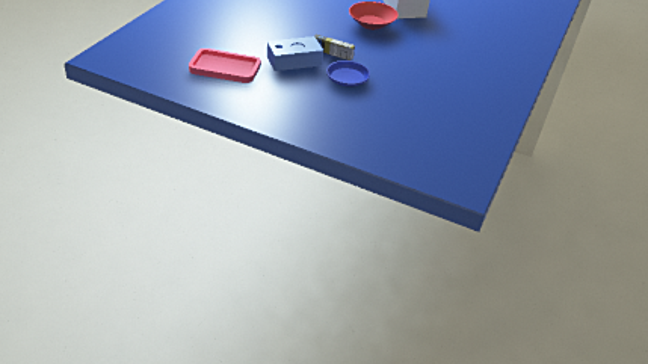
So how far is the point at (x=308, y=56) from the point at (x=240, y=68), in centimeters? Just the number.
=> 10.6
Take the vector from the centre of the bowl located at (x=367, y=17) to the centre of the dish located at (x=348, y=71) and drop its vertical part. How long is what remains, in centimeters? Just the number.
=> 18.5
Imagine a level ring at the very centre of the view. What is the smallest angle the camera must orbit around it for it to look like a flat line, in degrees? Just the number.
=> 40
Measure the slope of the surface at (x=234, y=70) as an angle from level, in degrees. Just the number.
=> 6
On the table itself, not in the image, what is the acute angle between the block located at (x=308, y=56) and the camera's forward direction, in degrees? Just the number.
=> 67
